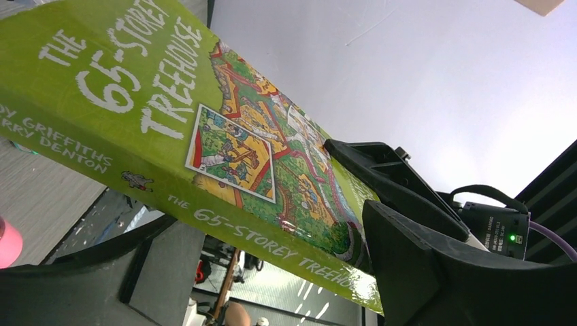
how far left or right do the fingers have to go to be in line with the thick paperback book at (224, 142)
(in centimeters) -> left: 2.2
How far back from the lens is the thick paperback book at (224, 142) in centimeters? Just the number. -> 11.7
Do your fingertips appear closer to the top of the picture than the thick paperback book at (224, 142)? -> no
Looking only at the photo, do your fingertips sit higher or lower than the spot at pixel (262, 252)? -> higher
